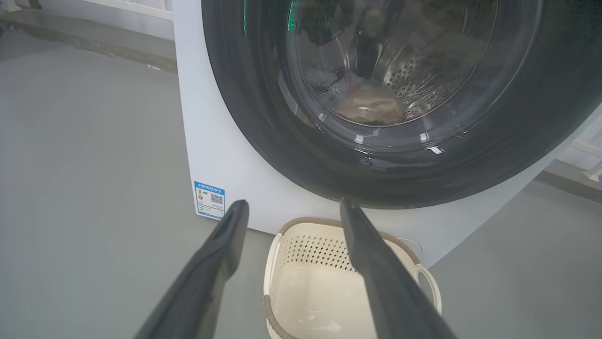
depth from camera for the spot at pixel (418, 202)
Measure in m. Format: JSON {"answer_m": 0.355}
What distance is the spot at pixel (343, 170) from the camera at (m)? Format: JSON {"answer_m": 0.354}
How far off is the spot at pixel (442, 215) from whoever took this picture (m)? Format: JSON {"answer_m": 0.421}
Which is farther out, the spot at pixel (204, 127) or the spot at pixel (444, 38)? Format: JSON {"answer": "spot at pixel (204, 127)"}
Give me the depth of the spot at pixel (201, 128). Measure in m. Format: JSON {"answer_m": 0.382}
